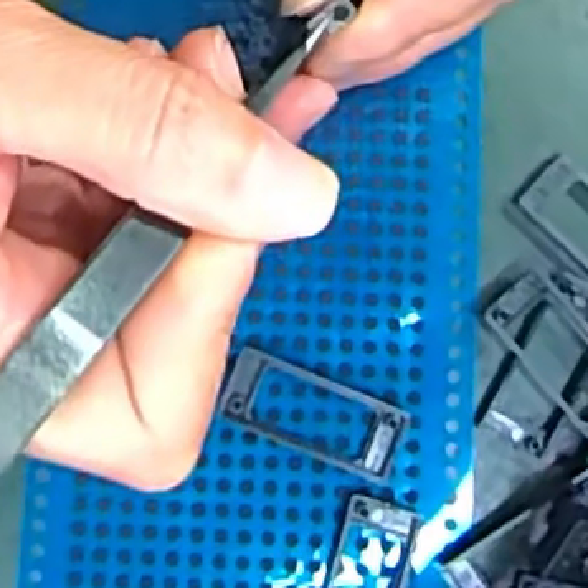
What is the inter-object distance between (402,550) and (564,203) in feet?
0.253

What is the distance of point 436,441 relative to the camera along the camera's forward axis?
0.240 meters

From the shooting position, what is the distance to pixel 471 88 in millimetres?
241

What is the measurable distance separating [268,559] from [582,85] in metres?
0.117

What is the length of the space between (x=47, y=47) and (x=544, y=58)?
0.385ft

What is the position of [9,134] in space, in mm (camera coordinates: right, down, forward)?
(-43, -24, 171)

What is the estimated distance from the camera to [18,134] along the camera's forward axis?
0.170m

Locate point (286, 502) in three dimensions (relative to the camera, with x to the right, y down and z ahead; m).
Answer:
(-0.002, 0.041, 0.238)

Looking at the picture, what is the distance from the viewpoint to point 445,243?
9.47 inches

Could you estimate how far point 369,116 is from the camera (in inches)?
9.41

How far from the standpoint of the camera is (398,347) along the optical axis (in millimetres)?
240

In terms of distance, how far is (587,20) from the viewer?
0.798 feet

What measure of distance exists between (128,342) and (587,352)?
0.107 metres

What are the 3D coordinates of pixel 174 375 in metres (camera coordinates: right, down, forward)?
(-0.018, 0.012, 0.175)

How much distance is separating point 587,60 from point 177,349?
0.120 metres

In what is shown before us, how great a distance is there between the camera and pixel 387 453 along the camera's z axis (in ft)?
0.782

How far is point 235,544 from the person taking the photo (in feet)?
0.782
